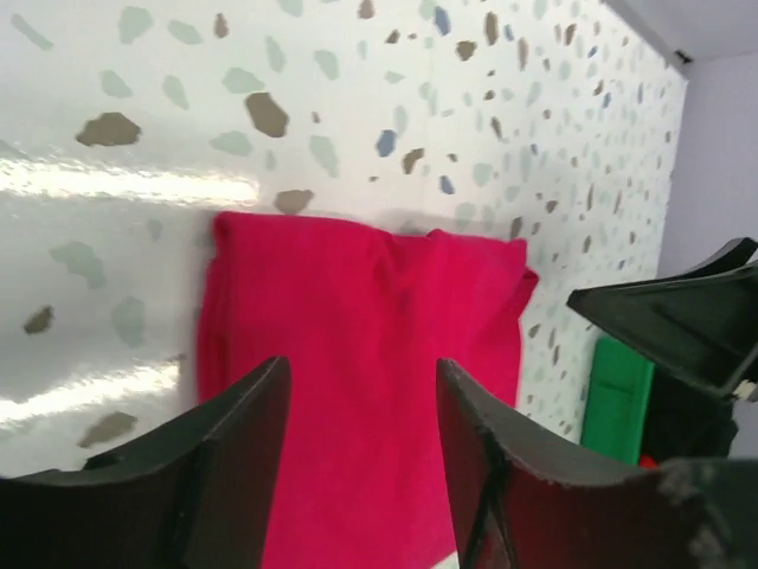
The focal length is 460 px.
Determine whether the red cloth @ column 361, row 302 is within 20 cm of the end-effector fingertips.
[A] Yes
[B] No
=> [A]
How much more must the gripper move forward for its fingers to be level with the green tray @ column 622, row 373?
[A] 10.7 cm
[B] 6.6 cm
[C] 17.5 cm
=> [C]
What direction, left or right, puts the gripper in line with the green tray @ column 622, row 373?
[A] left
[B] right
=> [B]
